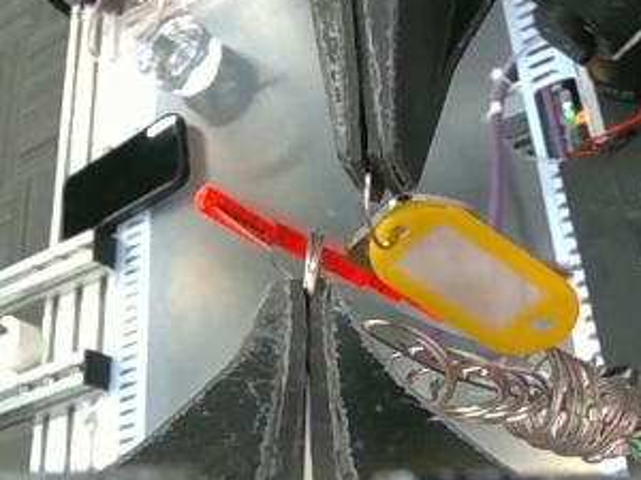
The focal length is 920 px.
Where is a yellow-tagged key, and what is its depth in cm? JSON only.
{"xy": [447, 261], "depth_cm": 16.9}
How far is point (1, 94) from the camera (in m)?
2.620
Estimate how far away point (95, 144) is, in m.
0.880
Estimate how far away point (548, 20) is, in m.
0.485
